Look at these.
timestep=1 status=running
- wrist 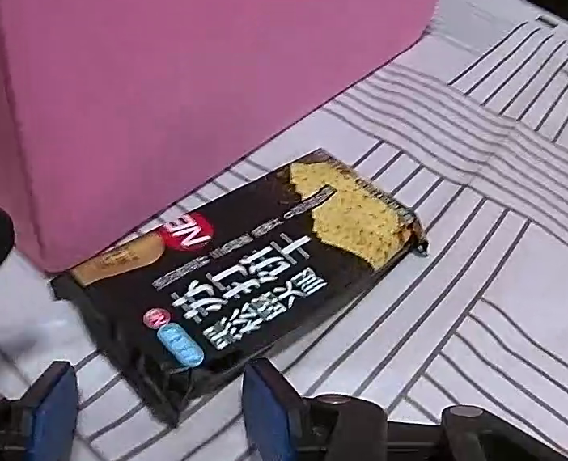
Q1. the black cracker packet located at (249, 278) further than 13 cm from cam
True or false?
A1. true

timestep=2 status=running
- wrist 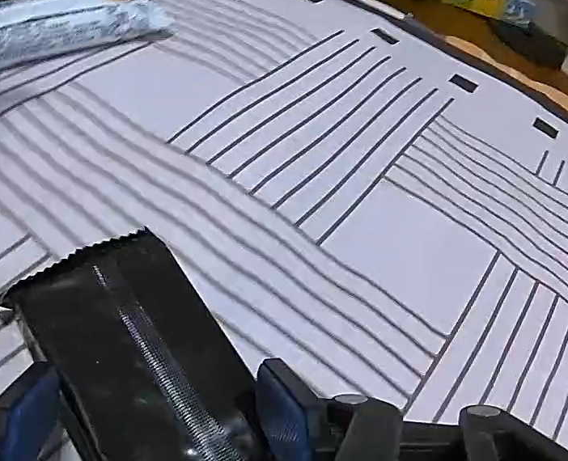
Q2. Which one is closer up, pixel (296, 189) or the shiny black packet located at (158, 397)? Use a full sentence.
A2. In the comparison between pixel (296, 189) and the shiny black packet located at (158, 397), the closer to the camera is the shiny black packet located at (158, 397).

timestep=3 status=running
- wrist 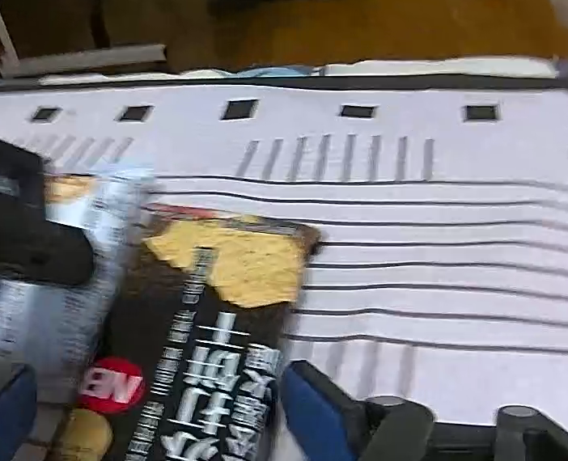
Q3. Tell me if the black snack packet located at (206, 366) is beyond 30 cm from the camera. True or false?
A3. false

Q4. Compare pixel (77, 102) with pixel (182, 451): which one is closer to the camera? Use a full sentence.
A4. Comparing pixel (77, 102) and pixel (182, 451), the smaller distance from the camera belongs to pixel (182, 451).

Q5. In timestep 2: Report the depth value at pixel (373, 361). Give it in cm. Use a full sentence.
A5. Seen from the camera, pixel (373, 361) lies at a depth of 19 cm.

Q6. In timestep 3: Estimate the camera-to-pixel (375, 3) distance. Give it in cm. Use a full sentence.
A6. The z-distance from the camera to pixel (375, 3) is 133 cm.

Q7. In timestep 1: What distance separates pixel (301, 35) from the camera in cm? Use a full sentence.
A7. Measured from the camera, pixel (301, 35) is 23 cm away.

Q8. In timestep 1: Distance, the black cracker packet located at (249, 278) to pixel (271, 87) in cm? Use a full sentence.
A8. Measured in 3D, the distance from the black cracker packet located at (249, 278) to pixel (271, 87) is 9 cm.

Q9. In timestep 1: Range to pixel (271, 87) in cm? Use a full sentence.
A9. Looking through the camera, pixel (271, 87) is about 23 cm away.

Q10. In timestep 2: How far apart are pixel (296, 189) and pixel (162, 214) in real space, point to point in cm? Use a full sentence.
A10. Taking depth into account, pixel (296, 189) and pixel (162, 214) are 6 cm apart.

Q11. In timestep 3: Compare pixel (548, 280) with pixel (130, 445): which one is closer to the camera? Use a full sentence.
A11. Depth-wise, of pixel (548, 280) and pixel (130, 445), the nearer is pixel (130, 445).

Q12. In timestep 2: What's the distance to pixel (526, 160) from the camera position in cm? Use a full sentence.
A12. The z-distance from the camera to pixel (526, 160) is 30 cm.

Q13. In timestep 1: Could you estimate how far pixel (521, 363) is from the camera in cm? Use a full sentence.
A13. The range from the camera to pixel (521, 363) is 19 cm.

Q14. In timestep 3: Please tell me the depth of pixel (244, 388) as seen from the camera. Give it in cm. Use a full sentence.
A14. The range from the camera to pixel (244, 388) is 14 cm.

